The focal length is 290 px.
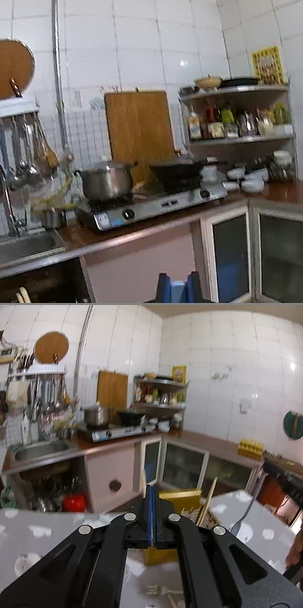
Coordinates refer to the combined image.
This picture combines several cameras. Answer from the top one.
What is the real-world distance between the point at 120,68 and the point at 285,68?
42.96 inches

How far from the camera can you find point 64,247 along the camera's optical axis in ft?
3.411

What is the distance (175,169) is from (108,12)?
115.2 centimetres

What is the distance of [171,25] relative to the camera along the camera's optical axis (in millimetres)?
1994

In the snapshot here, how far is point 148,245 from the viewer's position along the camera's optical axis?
1.209 metres

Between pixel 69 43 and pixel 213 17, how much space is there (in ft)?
4.061

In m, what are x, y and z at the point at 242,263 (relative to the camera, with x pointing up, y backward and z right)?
(-0.605, -1.438, 0.501)

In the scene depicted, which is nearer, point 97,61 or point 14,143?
point 14,143

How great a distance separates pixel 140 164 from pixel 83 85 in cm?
60.3

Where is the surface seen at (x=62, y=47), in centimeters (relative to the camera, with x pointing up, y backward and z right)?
(64.7, -160.6, -53.9)

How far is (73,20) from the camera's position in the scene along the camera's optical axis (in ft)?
5.394

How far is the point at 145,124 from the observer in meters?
1.817

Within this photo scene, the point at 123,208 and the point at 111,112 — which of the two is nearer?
the point at 123,208

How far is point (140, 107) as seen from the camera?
180.9 centimetres

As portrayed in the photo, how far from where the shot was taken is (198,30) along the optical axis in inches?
83.07

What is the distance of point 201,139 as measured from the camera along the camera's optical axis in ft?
6.243

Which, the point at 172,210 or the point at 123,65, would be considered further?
the point at 123,65
